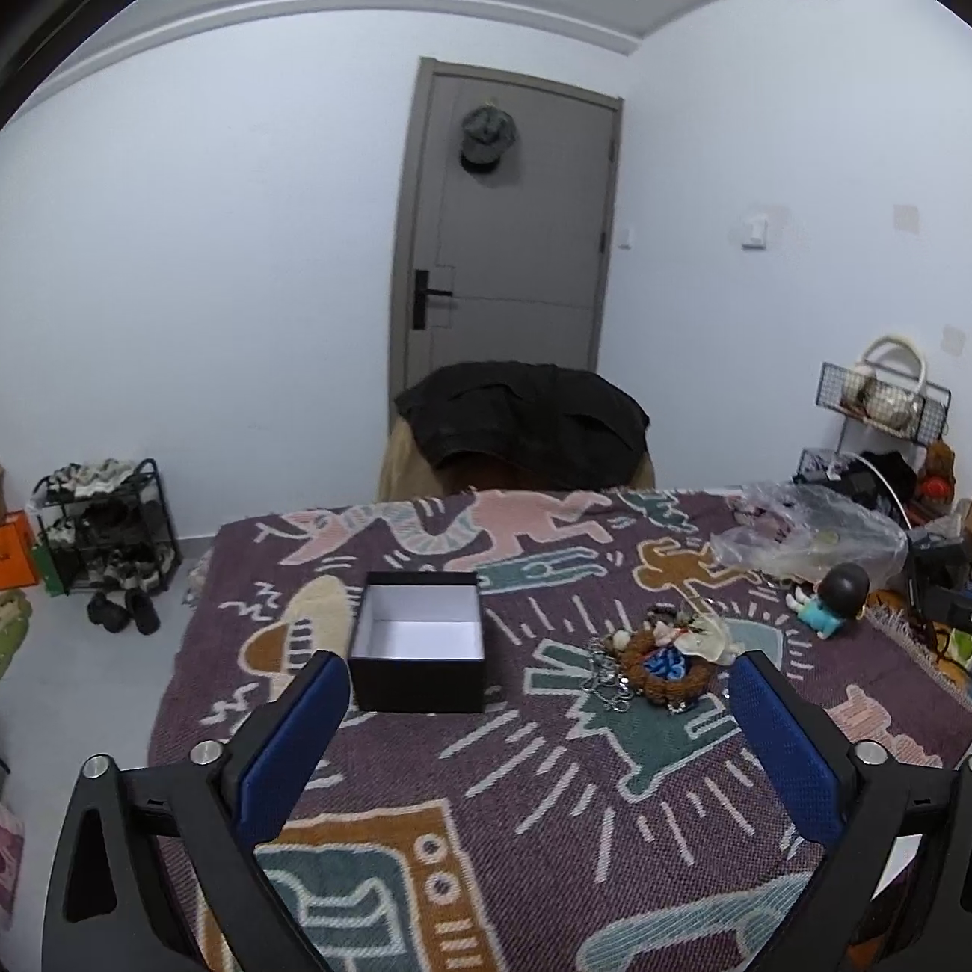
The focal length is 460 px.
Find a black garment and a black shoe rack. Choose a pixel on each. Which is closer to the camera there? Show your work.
Black garment: at (567, 427), depth ≈ 84.7 cm
Black shoe rack: at (148, 534), depth ≈ 130.2 cm
Depths: 84.7 < 130.2
Closer: black garment
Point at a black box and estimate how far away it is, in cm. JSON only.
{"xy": [418, 626], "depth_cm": 42.0}
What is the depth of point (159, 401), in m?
1.29
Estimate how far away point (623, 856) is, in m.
0.24
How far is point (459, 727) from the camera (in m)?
0.33
